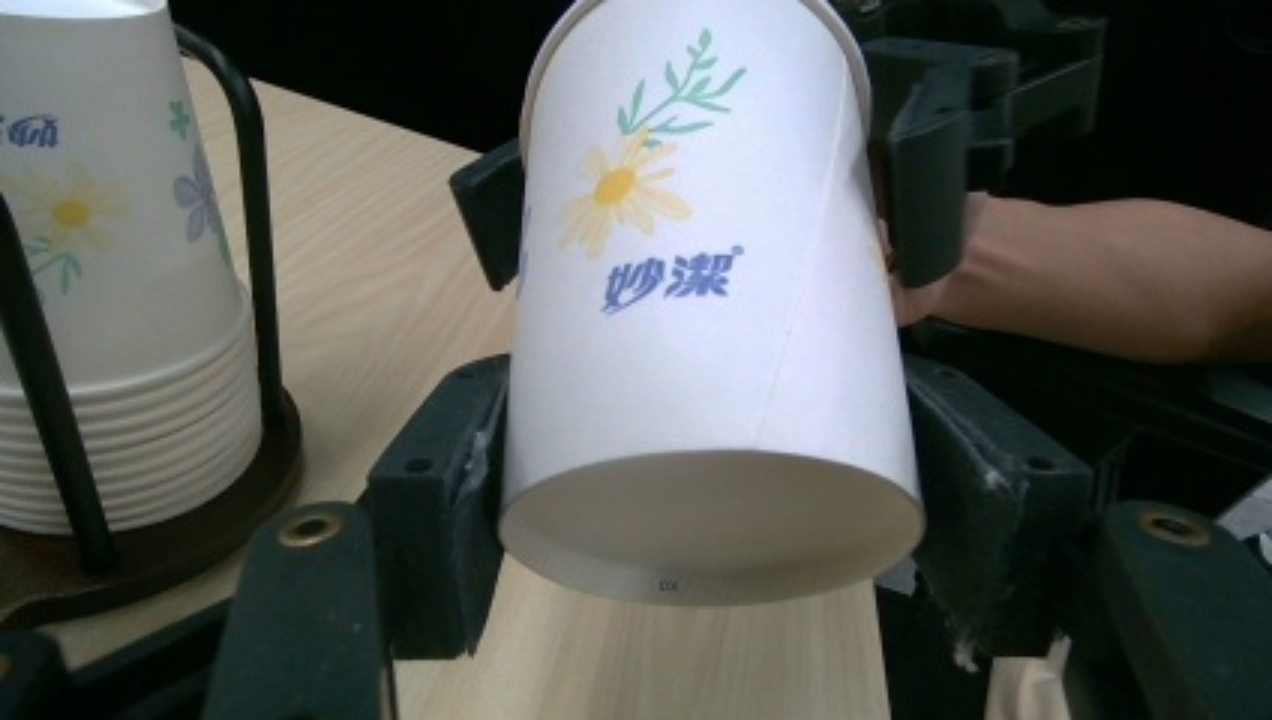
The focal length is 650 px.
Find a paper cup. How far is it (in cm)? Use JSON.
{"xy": [706, 301], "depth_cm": 7.2}
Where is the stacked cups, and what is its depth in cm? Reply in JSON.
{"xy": [106, 286], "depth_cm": 14.3}
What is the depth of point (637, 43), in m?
0.086
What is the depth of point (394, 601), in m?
0.072
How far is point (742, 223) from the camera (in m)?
0.075
